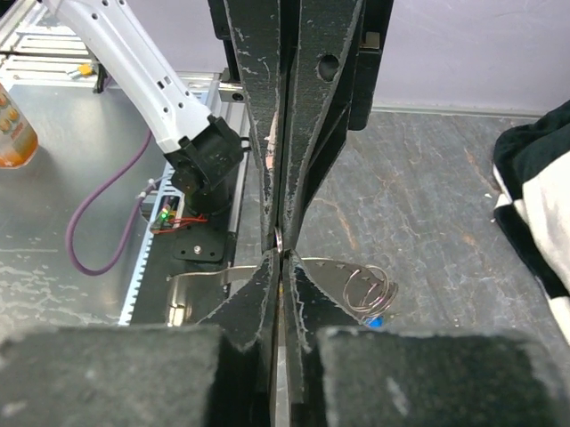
The camera is separated from pixel (337, 98) by 17 centimetres.
The camera is separated from pixel (116, 318) by 48 centimetres.
The camera is separated from pixel (528, 360) by 3 centimetres.
The camera is separated from pixel (266, 104) by 14 centimetres.
The camera is separated from pixel (70, 210) by 57 centimetres.
